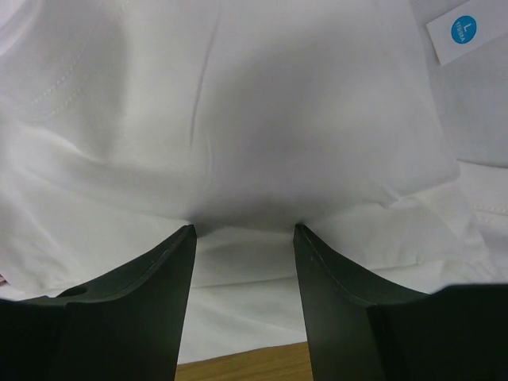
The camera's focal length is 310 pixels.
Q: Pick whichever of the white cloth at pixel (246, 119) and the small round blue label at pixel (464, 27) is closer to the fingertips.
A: The white cloth.
